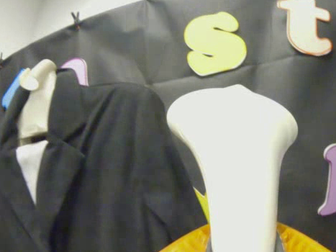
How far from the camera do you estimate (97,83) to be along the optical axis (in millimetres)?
827

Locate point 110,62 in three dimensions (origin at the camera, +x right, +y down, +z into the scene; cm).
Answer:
(-23.0, -26.3, 81.9)

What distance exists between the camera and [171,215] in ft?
0.815

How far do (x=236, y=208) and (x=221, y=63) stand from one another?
661 millimetres

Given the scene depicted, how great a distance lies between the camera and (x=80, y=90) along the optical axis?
1.063 feet

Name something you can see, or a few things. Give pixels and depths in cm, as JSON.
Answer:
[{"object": "white steamer handle", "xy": [234, 215], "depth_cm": 10.4}]

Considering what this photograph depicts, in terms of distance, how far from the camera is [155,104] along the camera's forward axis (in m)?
0.306

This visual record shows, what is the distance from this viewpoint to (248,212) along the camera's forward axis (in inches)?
4.06

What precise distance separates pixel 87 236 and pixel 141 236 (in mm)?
78

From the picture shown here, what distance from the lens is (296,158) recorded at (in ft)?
2.013

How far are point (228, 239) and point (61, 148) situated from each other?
25.5 centimetres

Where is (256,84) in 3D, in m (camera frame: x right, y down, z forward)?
(0.265, -0.149, 0.666)

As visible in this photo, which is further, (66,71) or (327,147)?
(327,147)

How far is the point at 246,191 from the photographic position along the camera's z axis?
0.356 ft

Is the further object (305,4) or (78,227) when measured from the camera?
(305,4)

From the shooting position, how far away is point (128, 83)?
1.047ft

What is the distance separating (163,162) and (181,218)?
7.9 centimetres

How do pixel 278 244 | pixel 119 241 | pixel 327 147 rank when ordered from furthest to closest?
1. pixel 327 147
2. pixel 119 241
3. pixel 278 244
